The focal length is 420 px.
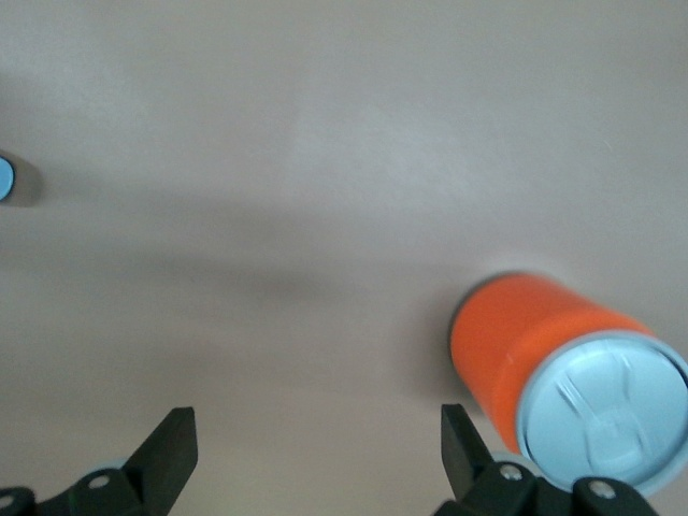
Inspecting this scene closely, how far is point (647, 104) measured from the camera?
51.5 cm

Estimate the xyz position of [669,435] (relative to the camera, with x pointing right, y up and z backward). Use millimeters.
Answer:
(295, -161, -377)

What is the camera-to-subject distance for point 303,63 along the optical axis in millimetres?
499

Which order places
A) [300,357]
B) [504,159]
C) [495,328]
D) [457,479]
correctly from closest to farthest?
[457,479] < [495,328] < [504,159] < [300,357]

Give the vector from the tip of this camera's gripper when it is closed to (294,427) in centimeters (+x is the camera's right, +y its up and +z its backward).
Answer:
(-6.4, -17.7, -42.1)

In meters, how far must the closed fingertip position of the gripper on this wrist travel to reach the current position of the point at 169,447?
0.06

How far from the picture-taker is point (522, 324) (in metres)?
0.42

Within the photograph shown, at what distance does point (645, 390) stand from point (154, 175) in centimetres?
57.3

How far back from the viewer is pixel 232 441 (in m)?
0.59

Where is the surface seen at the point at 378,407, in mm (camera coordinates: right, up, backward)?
(45, -208, -583)

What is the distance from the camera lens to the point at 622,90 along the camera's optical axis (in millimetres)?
512

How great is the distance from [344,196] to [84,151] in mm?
328

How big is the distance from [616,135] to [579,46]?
4.71 inches

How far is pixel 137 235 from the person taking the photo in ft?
1.74

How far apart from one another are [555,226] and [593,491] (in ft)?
1.66

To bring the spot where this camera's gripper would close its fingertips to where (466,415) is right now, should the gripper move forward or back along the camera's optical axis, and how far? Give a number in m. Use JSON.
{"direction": "back", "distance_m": 0.025}

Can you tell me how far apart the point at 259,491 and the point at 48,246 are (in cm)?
44.5

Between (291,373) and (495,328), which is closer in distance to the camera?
(495,328)

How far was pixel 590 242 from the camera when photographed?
0.55 meters

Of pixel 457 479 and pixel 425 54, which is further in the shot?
pixel 425 54

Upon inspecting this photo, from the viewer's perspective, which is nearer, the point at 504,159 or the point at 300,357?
the point at 504,159

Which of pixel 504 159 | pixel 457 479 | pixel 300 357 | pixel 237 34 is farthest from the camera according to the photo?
pixel 300 357

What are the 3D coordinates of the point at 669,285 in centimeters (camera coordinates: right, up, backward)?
(43.7, -3.5, -55.8)

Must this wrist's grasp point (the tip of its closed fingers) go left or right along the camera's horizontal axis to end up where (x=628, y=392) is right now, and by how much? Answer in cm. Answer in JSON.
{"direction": "right", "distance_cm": 25.9}

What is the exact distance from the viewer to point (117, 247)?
0.53m

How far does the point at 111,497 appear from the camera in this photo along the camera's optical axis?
9.8 centimetres

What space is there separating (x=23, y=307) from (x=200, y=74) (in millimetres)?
385
